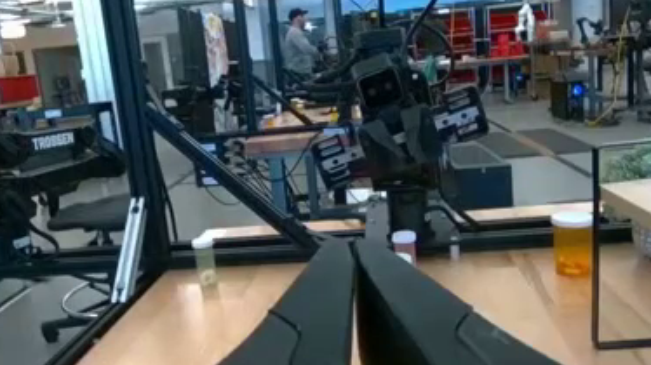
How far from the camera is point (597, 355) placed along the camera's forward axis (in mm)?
491

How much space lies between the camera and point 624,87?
4105 mm

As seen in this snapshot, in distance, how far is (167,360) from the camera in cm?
54.9

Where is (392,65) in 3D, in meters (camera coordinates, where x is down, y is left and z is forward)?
(-0.122, -0.069, 0.587)

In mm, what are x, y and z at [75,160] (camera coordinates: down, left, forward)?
(-34, 391, 870)

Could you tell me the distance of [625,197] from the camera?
1.408 ft

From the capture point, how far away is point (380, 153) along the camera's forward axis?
59.4cm

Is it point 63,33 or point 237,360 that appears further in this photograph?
point 63,33

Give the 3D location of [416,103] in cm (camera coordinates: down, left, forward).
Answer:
(-8.4, -9.6, 59.7)

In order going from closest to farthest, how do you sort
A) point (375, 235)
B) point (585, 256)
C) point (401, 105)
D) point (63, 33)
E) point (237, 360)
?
1. point (237, 360)
2. point (401, 105)
3. point (585, 256)
4. point (375, 235)
5. point (63, 33)

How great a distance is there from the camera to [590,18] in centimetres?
423.0

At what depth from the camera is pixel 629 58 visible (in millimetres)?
4075

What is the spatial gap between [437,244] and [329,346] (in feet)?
2.323

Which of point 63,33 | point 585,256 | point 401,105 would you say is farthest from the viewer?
point 63,33

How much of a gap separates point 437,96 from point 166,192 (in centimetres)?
39.9

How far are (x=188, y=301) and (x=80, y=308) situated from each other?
150mm

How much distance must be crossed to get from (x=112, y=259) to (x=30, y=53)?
129.90 inches

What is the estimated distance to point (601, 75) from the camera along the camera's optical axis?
4063mm

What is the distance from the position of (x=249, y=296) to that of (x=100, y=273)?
26.1 cm

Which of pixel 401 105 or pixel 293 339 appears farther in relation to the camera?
pixel 401 105

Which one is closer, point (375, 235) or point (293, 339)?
point (293, 339)

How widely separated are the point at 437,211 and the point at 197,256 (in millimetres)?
340

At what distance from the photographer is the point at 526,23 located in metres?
4.085
